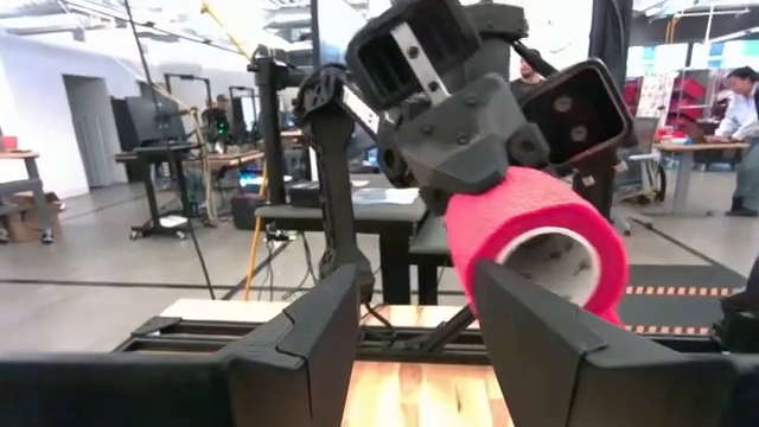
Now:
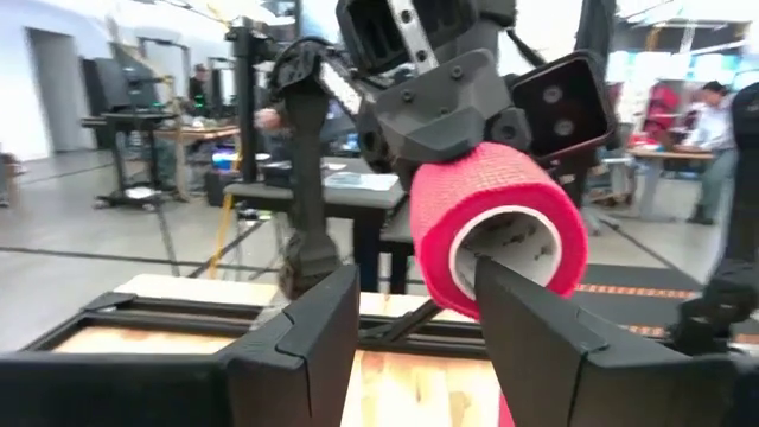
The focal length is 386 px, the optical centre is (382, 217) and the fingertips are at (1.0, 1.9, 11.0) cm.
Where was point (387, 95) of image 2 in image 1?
[407, 128]
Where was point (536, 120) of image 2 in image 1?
[550, 130]
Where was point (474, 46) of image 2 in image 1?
[484, 69]
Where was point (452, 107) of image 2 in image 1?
[471, 132]
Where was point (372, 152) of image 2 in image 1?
[393, 169]
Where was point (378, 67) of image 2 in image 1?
[392, 100]
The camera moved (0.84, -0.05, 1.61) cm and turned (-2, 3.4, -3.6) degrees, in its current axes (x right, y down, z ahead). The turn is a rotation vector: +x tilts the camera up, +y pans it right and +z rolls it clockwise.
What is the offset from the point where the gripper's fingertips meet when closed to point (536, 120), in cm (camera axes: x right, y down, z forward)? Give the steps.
Match in image 1: (550, 130)
Lens distortion: small
Without the rotation = (550, 130) rotated by (2, -3.4, 3.6) degrees = (530, 128)
Disparity in y = 128 − 120 = 8 px, too small to triangulate
Depth by eye ≈ 20.6 cm
Right of the camera = (x − centre x) × depth / focal length = (536 − 382) × 20.6 / 386 = 8.2 cm
Down from the camera = (y − centre y) × depth / focal length = (120 − 217) × 20.6 / 386 = -5.2 cm
Offset = (right, down, depth) − fingertips = (8.2, -5.2, 20.6) − (1.0, 1.9, 11.0) = (7.2, -7.1, 9.6) cm
Between the fingers? no
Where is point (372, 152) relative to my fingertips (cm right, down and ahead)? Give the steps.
Match in image 1: (393, 169)
Lens distortion: small
Without the rotation = (393, 169) rotated by (2, -3.4, 3.6) degrees = (374, 155)
Disparity in y = 155 − 152 = 3 px, too small to triangulate
Depth by eye ≈ 31.7 cm
Right of the camera = (x − centre x) × depth / focal length = (372 − 382) × 31.7 / 386 = -0.8 cm
Down from the camera = (y − centre y) × depth / focal length = (152 − 217) × 31.7 / 386 = -5.3 cm
Offset = (right, down, depth) − fingertips = (-0.8, -5.3, 31.7) − (1.0, 1.9, 11.0) = (-1.8, -7.2, 20.7) cm
Between the fingers? no
